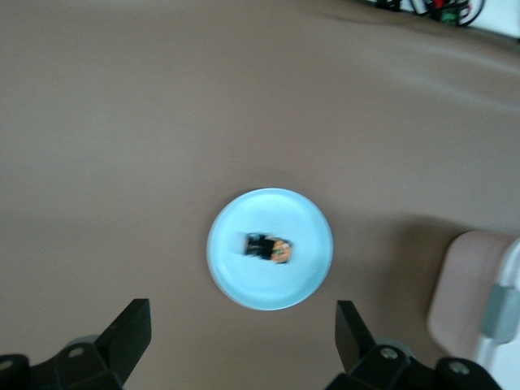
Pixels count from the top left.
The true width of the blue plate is 7.5 inches.
